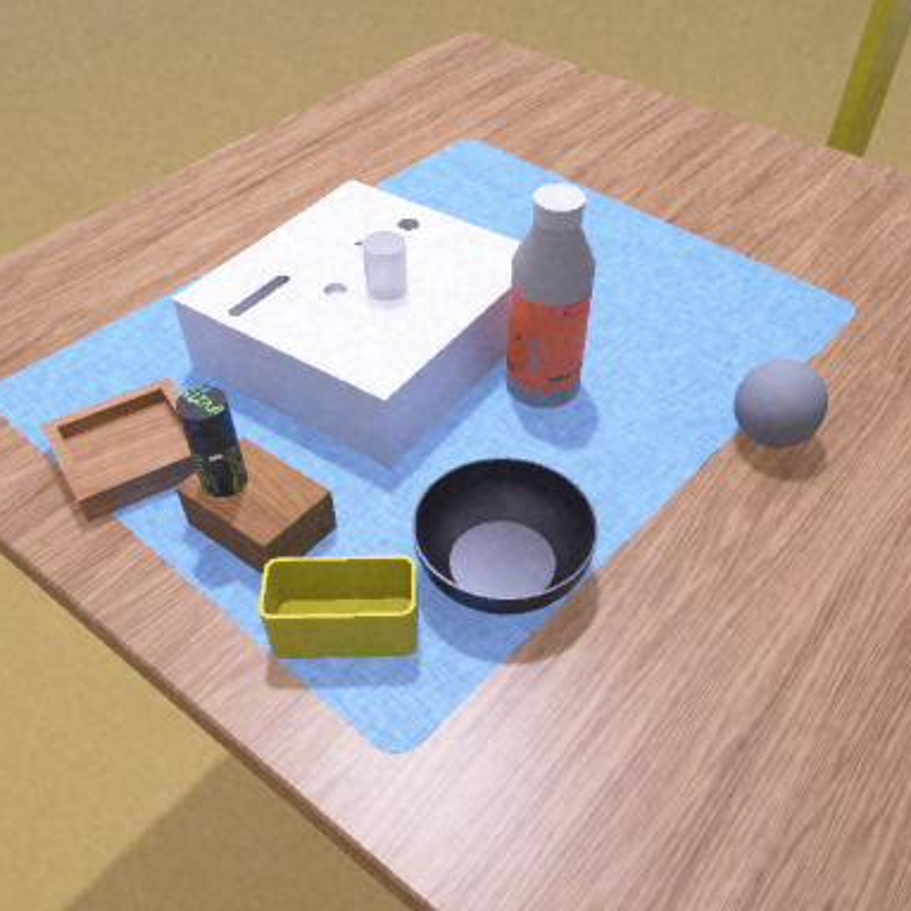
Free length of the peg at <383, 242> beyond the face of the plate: 3 centimetres
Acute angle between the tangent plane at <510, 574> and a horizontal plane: 0°
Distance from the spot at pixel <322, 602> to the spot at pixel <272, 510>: 6 centimetres
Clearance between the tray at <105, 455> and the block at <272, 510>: 2 centimetres
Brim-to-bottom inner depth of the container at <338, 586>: 4 centimetres
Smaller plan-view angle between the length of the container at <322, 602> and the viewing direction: 89°
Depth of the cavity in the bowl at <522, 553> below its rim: 3 centimetres
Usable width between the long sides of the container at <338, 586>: 3 centimetres
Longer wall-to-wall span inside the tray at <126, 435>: 7 centimetres
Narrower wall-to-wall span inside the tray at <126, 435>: 6 centimetres
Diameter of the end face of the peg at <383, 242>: 3 centimetres
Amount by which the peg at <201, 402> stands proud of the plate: 6 centimetres
